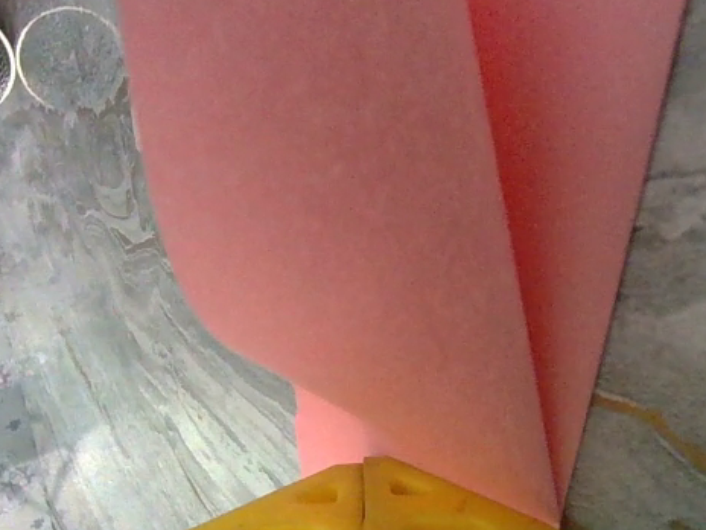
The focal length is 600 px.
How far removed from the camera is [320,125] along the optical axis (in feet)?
0.274

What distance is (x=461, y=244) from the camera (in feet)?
0.231

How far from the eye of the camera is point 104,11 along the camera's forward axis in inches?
6.42

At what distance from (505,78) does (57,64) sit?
0.206 metres

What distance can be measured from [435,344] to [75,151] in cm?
19.1

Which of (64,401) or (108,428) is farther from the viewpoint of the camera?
(64,401)

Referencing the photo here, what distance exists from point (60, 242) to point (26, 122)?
0.063 meters

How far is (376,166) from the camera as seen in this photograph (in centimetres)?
7.8

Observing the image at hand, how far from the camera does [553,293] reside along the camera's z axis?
2.49 inches

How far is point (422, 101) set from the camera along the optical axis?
0.227 feet

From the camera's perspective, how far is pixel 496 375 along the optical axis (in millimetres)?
72

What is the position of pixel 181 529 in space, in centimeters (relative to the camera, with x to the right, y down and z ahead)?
(-6.1, 9.4, 21.0)

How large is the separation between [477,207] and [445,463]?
0.038m

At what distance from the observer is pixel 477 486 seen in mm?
80

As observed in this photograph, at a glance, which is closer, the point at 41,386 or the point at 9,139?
the point at 9,139

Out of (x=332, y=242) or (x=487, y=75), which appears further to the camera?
(x=332, y=242)

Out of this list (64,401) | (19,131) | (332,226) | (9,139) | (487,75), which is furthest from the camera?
(64,401)

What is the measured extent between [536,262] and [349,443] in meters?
0.052

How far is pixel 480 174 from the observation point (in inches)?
2.60

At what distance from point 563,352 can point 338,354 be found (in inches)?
1.60

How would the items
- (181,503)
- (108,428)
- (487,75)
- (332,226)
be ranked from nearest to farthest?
(487,75)
(332,226)
(181,503)
(108,428)

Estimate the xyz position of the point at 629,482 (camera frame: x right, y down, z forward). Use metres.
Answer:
(0.029, 0.022, 0.061)

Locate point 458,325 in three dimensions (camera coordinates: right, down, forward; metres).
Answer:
(0.013, 0.008, 0.074)
